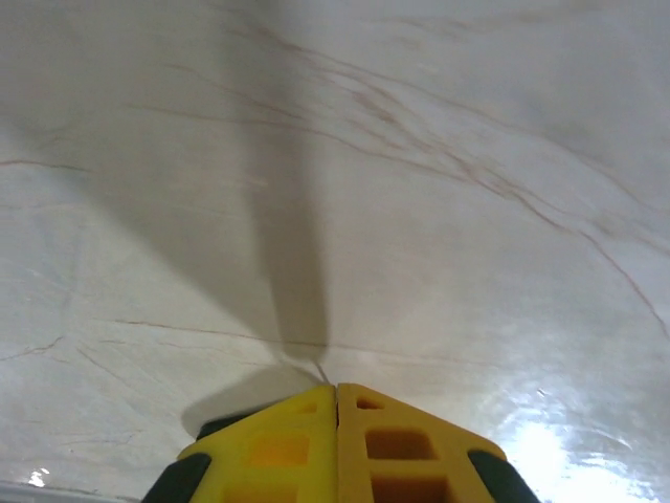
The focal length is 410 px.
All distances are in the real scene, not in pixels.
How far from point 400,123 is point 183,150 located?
35 millimetres

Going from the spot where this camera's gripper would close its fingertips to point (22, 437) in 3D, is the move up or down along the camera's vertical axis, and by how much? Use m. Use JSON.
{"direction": "down", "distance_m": 0.024}

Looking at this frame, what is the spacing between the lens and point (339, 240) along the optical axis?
0.240 ft

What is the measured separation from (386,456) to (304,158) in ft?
0.18

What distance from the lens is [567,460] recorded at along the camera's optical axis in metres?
0.10

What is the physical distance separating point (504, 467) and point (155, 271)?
71 millimetres

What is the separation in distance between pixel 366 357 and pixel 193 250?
0.04m

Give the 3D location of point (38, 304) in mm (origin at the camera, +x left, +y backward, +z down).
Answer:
(67, -94, 12)

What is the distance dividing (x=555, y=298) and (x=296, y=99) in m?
0.06

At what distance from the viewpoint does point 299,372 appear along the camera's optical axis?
0.10 metres

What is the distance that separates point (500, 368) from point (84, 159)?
0.09 m

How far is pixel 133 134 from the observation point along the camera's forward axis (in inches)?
2.62

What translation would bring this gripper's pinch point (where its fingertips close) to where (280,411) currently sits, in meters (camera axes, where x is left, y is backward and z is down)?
(0.011, 0.015, -0.005)

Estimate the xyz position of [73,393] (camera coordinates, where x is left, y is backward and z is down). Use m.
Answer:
(0.071, -0.113, 0.039)

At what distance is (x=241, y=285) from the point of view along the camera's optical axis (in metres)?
0.08

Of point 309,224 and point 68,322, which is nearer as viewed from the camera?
point 309,224

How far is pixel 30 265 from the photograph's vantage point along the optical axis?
87mm

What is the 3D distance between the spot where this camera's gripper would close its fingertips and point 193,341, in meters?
0.04

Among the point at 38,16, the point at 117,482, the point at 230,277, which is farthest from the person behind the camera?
the point at 117,482

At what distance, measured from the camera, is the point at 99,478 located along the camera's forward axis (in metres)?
0.14

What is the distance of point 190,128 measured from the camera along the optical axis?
65 millimetres

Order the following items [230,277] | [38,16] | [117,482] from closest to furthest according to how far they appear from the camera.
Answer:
1. [38,16]
2. [230,277]
3. [117,482]

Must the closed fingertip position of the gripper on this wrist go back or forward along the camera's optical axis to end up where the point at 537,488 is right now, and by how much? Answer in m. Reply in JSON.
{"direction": "forward", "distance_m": 0.017}

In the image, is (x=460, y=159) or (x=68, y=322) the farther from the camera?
(x=68, y=322)

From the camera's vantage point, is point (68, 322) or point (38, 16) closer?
point (38, 16)

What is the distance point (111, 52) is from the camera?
0.196ft

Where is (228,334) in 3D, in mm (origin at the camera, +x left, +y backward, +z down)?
(22, -91, 18)
